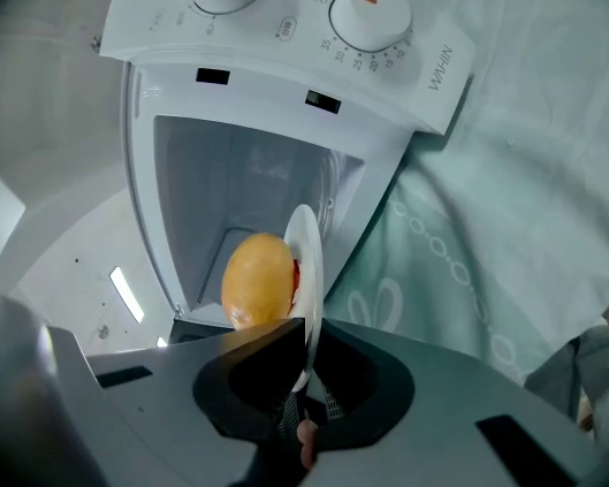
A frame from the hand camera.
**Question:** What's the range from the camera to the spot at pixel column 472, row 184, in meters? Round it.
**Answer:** Around 0.08 m

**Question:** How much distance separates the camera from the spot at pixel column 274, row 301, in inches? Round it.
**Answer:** Around 5 in

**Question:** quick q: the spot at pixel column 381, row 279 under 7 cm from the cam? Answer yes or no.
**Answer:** No

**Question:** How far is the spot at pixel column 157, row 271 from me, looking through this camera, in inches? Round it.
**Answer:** Around 7 in

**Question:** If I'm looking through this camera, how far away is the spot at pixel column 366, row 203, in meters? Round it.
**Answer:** Around 0.16 m

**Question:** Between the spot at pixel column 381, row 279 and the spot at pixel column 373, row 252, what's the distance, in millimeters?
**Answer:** Around 32 mm

